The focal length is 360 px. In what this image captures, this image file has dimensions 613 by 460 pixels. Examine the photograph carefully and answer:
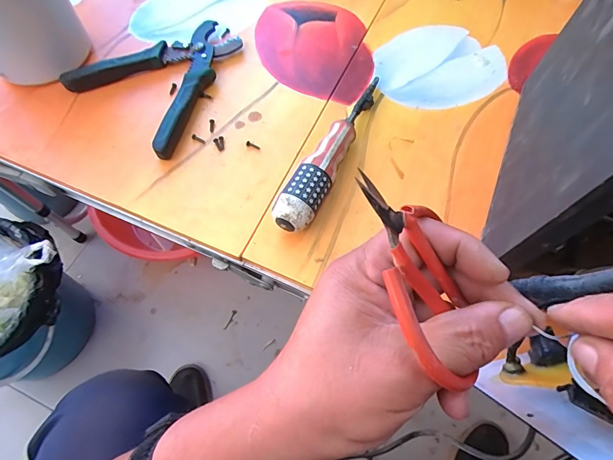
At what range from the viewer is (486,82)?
375 millimetres

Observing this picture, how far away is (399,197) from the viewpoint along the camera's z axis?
31.4 cm

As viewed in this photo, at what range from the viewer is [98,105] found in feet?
1.17

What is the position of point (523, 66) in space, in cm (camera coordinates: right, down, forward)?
(22.7, -17.1, 38.2)

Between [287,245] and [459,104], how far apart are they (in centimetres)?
22.7

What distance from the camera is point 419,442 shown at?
70.7 centimetres

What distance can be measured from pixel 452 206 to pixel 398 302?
0.658 ft

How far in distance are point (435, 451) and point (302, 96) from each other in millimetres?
694

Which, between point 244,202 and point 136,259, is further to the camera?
point 136,259

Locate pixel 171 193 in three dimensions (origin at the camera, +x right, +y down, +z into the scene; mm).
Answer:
(-117, -32, 316)

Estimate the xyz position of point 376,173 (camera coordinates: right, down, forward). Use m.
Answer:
(0.062, -0.050, 0.323)

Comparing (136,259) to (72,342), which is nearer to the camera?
(72,342)

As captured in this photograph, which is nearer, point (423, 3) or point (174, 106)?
point (174, 106)

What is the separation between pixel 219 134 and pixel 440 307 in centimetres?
25.5

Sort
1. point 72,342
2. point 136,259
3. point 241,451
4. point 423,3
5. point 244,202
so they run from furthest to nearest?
1. point 136,259
2. point 72,342
3. point 423,3
4. point 244,202
5. point 241,451

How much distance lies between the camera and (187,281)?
84.6cm

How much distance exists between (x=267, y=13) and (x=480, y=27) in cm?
24.0

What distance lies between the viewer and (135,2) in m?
0.40

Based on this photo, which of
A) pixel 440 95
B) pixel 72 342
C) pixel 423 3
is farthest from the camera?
pixel 72 342

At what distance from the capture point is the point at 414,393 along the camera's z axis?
14.8 centimetres

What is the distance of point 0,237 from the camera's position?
64.6 centimetres

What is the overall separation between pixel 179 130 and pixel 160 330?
2.008 feet

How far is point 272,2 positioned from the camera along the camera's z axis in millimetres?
421
